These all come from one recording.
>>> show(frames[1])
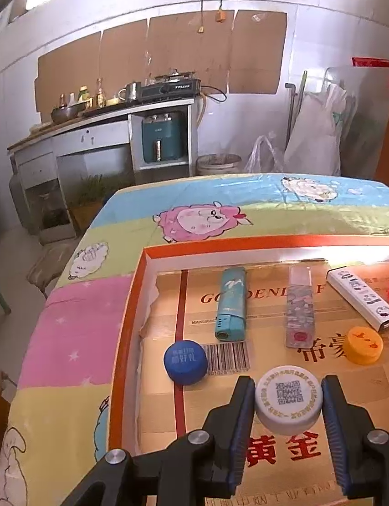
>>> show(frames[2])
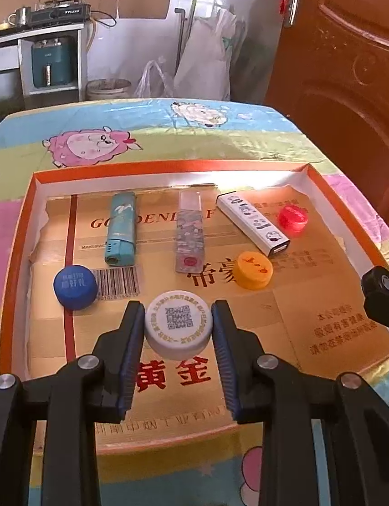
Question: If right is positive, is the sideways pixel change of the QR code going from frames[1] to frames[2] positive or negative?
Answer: negative

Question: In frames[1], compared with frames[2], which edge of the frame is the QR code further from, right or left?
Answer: left

